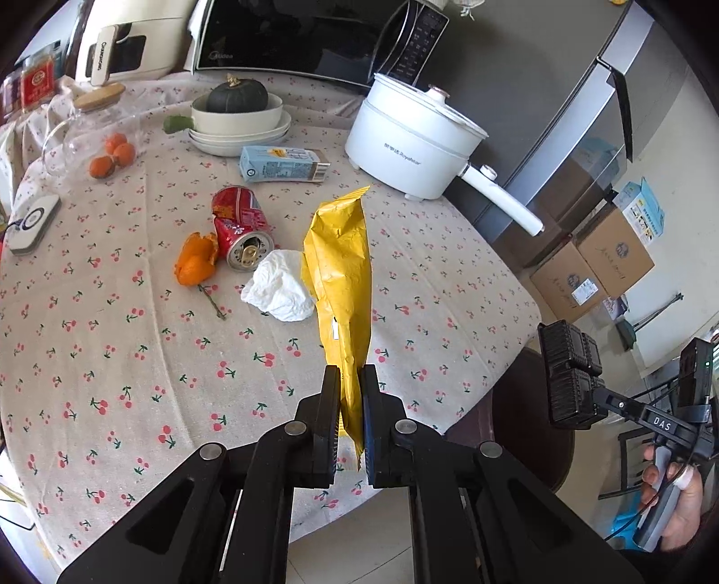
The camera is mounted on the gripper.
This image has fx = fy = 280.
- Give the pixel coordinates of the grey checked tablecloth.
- no grey checked tablecloth in view
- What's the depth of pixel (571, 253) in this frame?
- about 0.965 m
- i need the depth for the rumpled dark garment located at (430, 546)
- rumpled dark garment not visible
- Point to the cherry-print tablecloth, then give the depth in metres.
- (134, 359), 0.168 m
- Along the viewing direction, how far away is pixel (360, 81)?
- about 0.427 m
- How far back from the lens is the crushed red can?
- about 0.226 m
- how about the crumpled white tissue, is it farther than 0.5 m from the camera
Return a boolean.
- false
